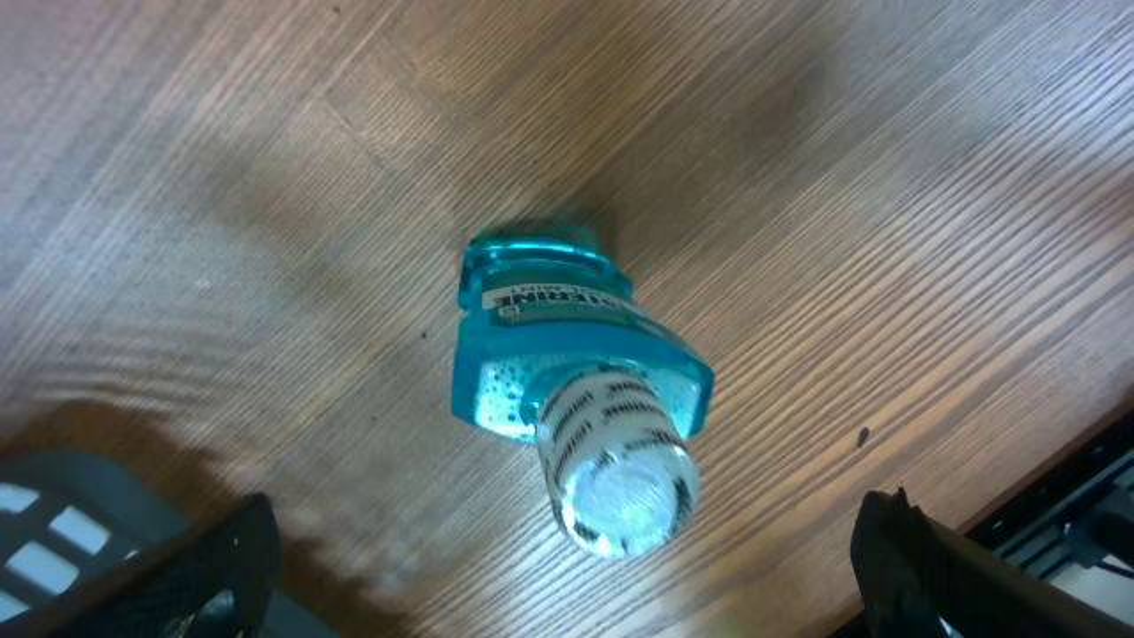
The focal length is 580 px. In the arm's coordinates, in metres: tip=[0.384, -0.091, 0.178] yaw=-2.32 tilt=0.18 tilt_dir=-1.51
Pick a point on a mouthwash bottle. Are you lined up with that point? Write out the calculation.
Mouthwash bottle: at (580, 380)
Going straight down, the gripper lands at: (546, 435)
Error right in the image ≈ 0.009 m
Error up in the image ≈ 0.006 m
Image right, in the arm's axes = (cos(yaw), sin(yaw)) = (cos(-2.32), sin(-2.32)) = (-0.681, -0.732)
Image up, in the arm's axes = (-sin(yaw), cos(yaw)) = (0.732, -0.681)
Move = error right · image right + error up · image up = 0.009 · (-0.681, -0.732) + 0.006 · (0.732, -0.681) = (-0.002, -0.011) m
Target = tip + move = (0.384, -0.091) + (-0.002, -0.011) = (0.382, -0.102) m
Distance to move = √((-0.002)² + (-0.011)²) = 0.011 m
Lined up (within 0.02 m)? 0.011 < 0.02, so yes
